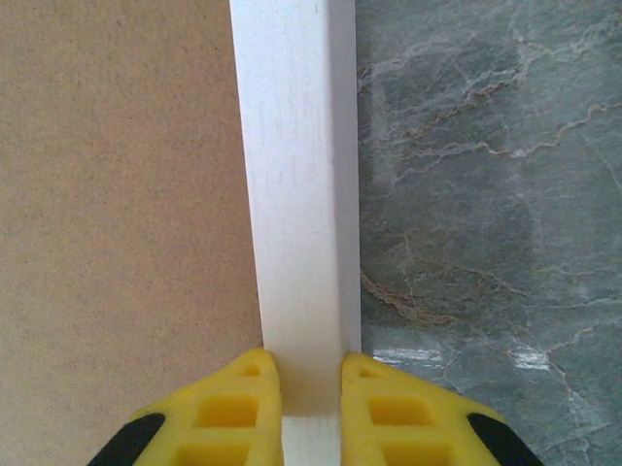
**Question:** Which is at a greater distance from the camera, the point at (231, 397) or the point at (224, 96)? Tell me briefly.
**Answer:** It's the point at (224, 96).

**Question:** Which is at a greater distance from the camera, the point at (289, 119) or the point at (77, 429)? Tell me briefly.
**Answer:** It's the point at (77, 429).

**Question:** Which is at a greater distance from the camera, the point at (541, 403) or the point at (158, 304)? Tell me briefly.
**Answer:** It's the point at (158, 304).

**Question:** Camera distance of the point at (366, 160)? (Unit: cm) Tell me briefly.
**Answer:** Maybe 9.4 cm.

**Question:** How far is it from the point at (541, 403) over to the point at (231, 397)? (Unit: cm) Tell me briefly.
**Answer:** Looks like 8.1 cm.

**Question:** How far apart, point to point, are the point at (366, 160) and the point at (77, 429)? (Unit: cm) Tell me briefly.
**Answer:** Somewhere around 16.1 cm.

